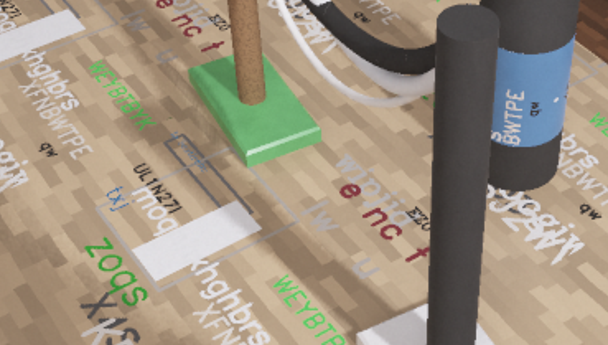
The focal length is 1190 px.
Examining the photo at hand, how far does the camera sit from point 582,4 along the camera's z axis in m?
2.01

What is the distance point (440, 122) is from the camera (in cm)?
52.6

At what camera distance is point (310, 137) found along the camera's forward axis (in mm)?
818

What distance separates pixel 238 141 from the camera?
0.81 metres

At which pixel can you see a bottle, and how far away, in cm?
(533, 22), 68.7 cm

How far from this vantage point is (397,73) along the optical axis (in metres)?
0.59

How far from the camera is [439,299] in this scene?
1.984 ft

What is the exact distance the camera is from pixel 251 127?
81.9cm

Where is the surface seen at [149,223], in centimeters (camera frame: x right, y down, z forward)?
(-9.9, 3.3, 77.9)

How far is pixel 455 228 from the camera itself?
565 mm

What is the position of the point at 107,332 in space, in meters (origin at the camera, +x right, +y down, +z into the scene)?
(-0.115, 0.094, 0.715)
